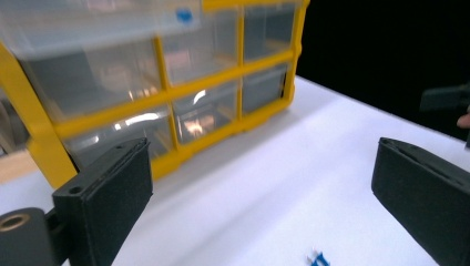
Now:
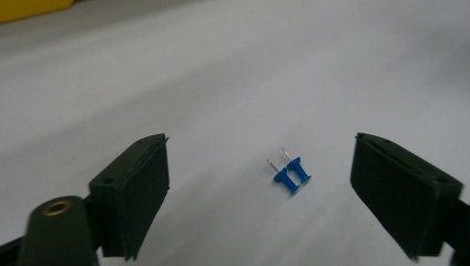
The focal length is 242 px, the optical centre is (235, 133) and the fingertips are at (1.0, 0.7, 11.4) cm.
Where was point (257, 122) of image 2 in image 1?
[295, 232]
